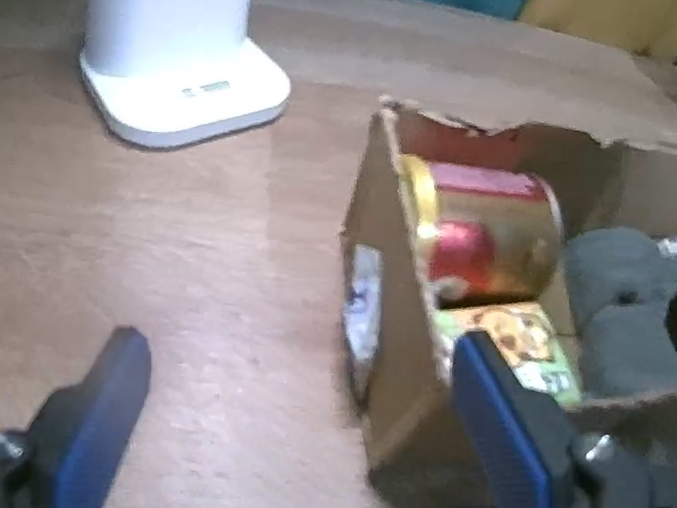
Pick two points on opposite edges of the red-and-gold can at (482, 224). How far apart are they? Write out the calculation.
Actual span ≈ 4.9 cm
Endpoints: (479, 167), (487, 302)
Apparent span = √((487 − 479)² + (302 − 167)²) = 135 px
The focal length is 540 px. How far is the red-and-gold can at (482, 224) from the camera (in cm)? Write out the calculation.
Depth = focal length × actual span ÷ apparent span = 540 × 4.9 ÷ 135 = 19.6 cm
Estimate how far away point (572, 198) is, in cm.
23.5
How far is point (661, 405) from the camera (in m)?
0.130
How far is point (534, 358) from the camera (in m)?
0.171
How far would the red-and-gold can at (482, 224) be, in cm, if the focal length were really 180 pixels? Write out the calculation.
Depth = focal length × actual span ÷ apparent span = 180 × 4.9 ÷ 135 = 6.5 cm
